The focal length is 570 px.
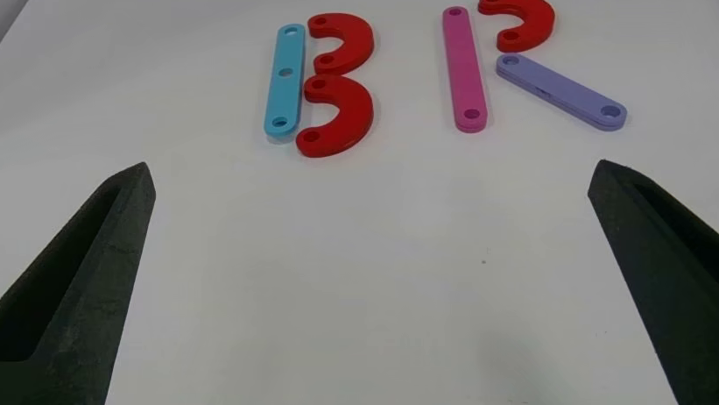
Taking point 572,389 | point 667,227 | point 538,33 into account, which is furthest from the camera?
point 538,33

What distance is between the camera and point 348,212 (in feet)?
0.977

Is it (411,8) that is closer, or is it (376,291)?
(376,291)

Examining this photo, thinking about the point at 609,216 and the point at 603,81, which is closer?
the point at 609,216

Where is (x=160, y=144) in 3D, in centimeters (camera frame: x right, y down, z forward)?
(-12.7, -3.7, 35.5)

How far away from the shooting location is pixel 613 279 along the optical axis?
25.3cm

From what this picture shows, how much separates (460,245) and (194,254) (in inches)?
5.33

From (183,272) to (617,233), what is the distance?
224 millimetres

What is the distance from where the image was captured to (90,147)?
36.3cm

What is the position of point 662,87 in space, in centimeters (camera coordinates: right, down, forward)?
(17.4, -6.6, 33.1)

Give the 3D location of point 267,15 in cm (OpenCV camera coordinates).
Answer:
(-7.4, -14.9, 44.6)

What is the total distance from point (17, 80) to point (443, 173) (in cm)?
35.0

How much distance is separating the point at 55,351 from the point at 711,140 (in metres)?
0.321

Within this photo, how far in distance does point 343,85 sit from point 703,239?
283mm

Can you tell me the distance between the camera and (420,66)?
0.374 m

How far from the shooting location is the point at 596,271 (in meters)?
0.257

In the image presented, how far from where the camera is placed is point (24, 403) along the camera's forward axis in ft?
0.219

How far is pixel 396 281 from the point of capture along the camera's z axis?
0.266 metres

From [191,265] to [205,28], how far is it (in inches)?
9.25

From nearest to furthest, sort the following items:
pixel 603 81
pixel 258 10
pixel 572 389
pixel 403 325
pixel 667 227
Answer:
pixel 667 227, pixel 572 389, pixel 403 325, pixel 603 81, pixel 258 10

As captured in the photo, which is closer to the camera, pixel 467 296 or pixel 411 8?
pixel 467 296

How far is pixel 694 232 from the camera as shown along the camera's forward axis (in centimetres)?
9.6

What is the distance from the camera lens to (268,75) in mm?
389
